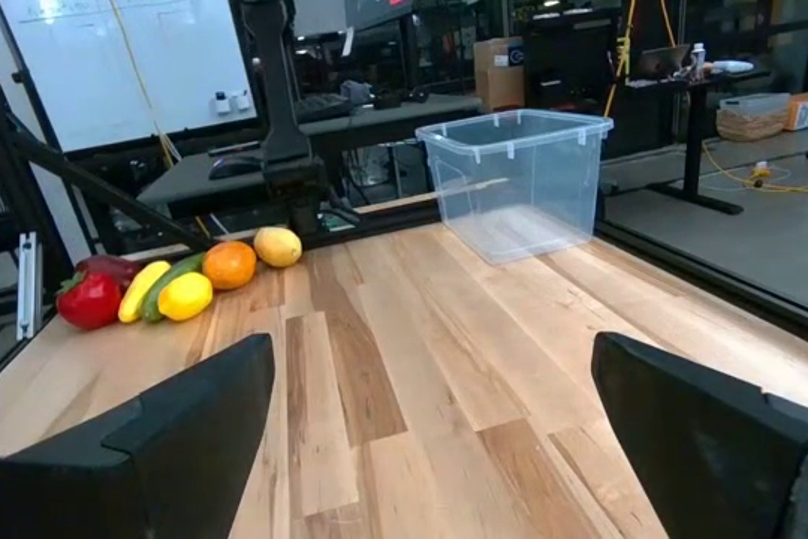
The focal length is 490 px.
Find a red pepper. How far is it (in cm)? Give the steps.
Pixel: (90, 294)
Opposite edges: (89, 273), (89, 330)
Apparent span = 330 - 273 = 57 px
Actual span ~ 6.9 cm
Distance = focal length * actual span / apparent span = 490 * 6.9 / 57 = 59.3 cm
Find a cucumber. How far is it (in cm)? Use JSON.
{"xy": [189, 264], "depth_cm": 64.4}
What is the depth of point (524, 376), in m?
0.392
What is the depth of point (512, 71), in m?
2.398
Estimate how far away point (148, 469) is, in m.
0.061
